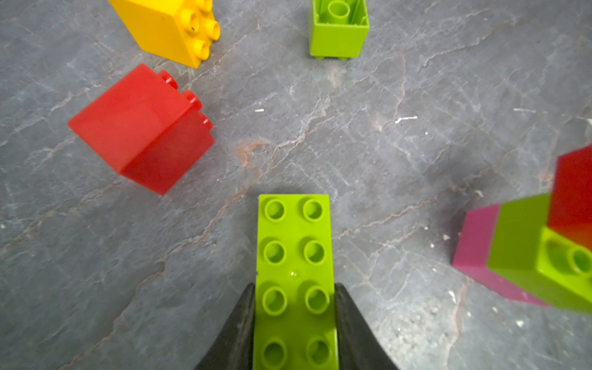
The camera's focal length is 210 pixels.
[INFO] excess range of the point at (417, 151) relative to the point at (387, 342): 1.1 in
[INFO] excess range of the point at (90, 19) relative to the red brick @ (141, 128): 2.0 in
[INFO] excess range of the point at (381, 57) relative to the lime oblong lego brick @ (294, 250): 2.3 in
